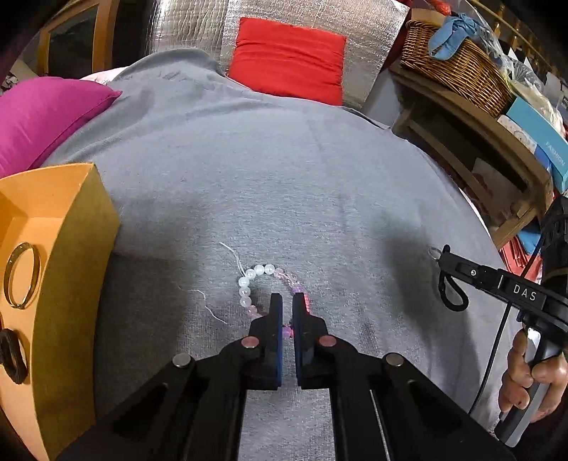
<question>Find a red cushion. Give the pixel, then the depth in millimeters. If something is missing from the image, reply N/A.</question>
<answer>(289, 59), 532 mm</answer>
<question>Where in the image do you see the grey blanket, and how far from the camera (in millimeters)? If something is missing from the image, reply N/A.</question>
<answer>(284, 184), 230 mm</answer>
